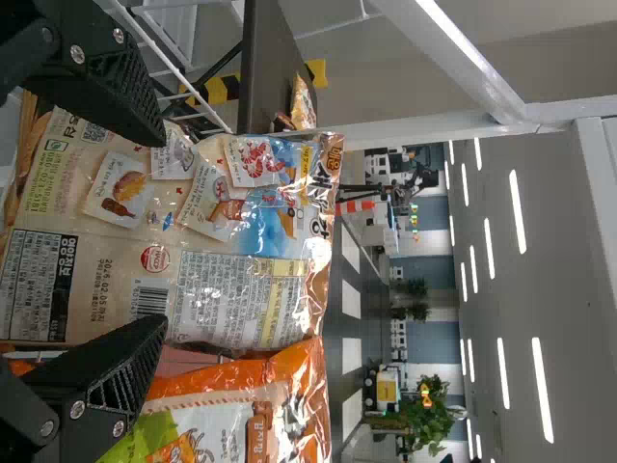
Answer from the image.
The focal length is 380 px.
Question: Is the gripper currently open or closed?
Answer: It is open.

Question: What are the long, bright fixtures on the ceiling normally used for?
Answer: Lighting the room.

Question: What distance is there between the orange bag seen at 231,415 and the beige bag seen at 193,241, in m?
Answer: 0.098m.

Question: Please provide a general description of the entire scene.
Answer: Two black gripper fingers extend from one side of the image near packaged goods with printed labels, including a beige package and an orange one. Behind them is a large indoor space with white frame bars, green plants and various pieces of equipment. The view is rotated sideways, so the rows of bright ceiling lights appear on the right.

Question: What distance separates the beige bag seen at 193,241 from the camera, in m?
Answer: 0.225m.

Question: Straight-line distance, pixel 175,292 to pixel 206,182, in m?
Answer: 0.067m.

